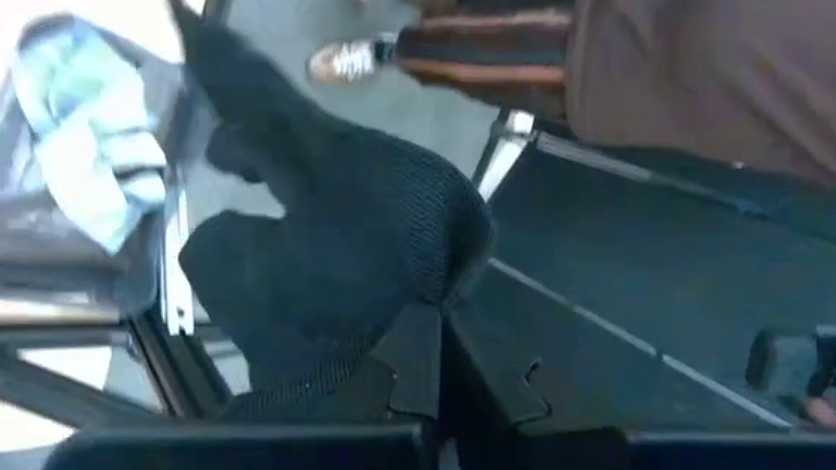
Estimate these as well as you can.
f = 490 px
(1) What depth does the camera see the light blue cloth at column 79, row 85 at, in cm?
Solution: Roughly 35.0 centimeters from the viewpoint.
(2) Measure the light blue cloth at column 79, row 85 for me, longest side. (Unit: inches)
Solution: I'd put the light blue cloth at column 79, row 85 at 6.2 inches.
